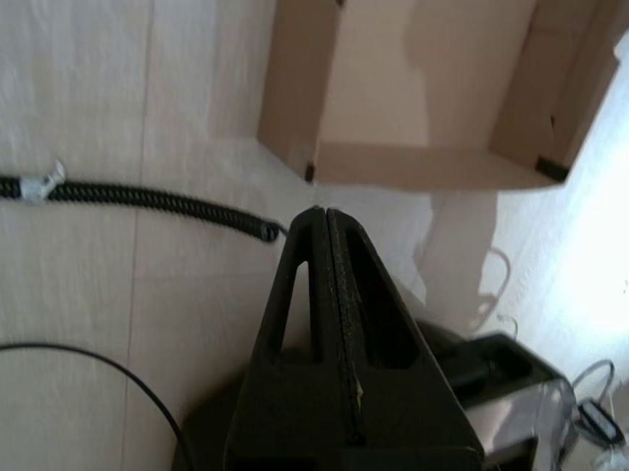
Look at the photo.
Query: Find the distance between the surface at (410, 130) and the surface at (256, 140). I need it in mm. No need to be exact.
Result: Roughly 195 mm in a straight line.
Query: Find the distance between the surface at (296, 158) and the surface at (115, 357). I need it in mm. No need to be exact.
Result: Roughly 342 mm in a straight line.
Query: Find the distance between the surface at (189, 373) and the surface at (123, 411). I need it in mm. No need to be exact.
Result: Roughly 98 mm in a straight line.
